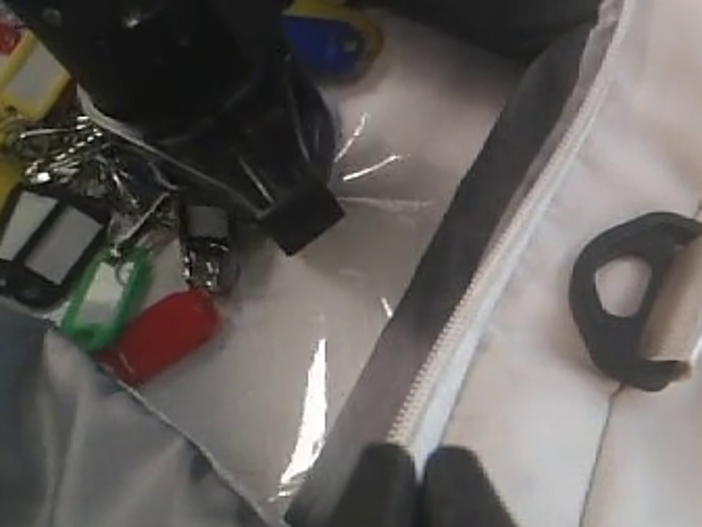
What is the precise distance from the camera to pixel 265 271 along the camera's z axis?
1.365ft

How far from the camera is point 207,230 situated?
382 millimetres

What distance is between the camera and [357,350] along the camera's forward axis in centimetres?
40.0

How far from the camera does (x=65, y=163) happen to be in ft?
1.27

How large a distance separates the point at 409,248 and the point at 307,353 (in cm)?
6.0

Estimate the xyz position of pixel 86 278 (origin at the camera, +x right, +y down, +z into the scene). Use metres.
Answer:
(-0.095, 0.005, 0.378)

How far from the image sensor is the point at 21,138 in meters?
0.40

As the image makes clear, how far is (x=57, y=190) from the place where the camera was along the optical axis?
1.248 ft

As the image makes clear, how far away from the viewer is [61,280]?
0.38 metres

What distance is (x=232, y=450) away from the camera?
1.277ft

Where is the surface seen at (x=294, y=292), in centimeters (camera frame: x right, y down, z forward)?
(-2.3, 1.2, 41.4)

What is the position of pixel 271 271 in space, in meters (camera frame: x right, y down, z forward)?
(-0.032, 0.003, 0.416)

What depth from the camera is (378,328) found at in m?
0.40
